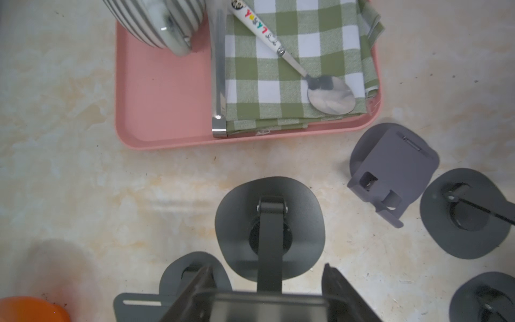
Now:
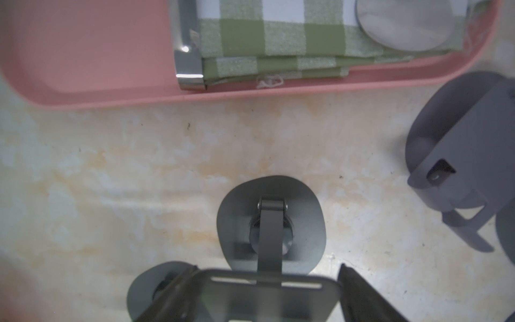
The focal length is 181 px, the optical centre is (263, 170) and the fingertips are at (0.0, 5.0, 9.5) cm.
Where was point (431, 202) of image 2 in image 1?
[365, 199]
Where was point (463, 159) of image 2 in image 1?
[380, 171]
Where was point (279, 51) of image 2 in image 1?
[267, 116]
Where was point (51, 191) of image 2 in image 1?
[122, 201]
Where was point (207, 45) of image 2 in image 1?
[229, 115]
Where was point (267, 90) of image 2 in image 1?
[261, 136]
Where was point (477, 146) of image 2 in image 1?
[386, 163]
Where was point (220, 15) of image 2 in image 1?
[236, 101]
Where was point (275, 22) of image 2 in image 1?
[265, 103]
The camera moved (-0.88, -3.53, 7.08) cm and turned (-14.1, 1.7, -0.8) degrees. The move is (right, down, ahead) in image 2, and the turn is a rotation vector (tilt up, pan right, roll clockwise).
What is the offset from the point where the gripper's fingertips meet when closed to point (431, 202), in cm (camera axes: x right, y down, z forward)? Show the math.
In image 1: (365, 199)
Lens distortion: small
Without the rotation = (365, 199) rotated by (14.1, -1.7, 0.8) degrees = (357, 155)
Parallax in x = 357 - 431 = -74 px
Pixels from centre = 357 - 263 = 94 px
Depth = (focal length * move right - pixels from centre * move ahead) / parallax = (181 * (-0.88) - 94 * 7.08) / (-74) = (-159.28 - 665.52) / (-74) = -824.8 / (-74) = 11.1 cm
Right of the camera ≈ 10.4 cm
Down from the camera ≈ 1.8 cm
Offset = (right, down, depth) - fingertips = (10.4, 1.8, 11.1) - (0.0, 5.0, 9.5) = (10.4, -3.2, 1.6) cm
Between the fingers? no
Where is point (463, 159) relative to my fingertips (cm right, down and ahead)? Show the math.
In image 1: (380, 171)
Lens distortion: small
Without the rotation = (380, 171) rotated by (14.1, -1.7, 0.8) degrees = (376, 128)
Parallax in x = 376 - 463 = -87 px
Pixels from centre = 376 - 263 = 113 px
Depth = (focal length * move right - pixels from centre * move ahead) / parallax = (181 * (-0.88) - 113 * 7.08) / (-87) = (-159.28 - 800.04) / (-87) = -959.32 / (-87) = 11.0 cm
Right of the camera = (x - centre x) * depth / focal length = (463 - 263) * 11.0 / 181 = 12.2 cm
Down from the camera = (y - centre y) * depth / focal length = (159 - 170) * 11.0 / 181 = -0.7 cm
Offset = (right, down, depth) - fingertips = (12.2, -0.7, 11.0) - (0.0, 5.0, 9.5) = (12.2, -5.7, 1.5) cm
Between the fingers? no
